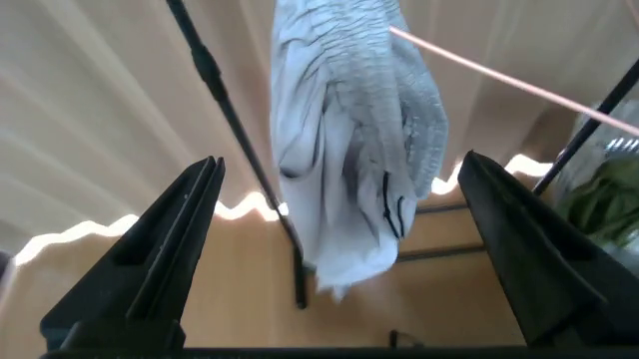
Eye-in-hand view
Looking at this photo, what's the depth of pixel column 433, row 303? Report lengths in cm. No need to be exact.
104 cm
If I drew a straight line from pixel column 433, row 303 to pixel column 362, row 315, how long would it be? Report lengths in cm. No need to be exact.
23 cm
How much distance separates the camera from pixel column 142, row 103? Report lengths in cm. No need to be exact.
77 cm
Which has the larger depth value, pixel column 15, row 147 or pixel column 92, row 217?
pixel column 92, row 217
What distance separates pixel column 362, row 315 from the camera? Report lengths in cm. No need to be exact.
106 cm
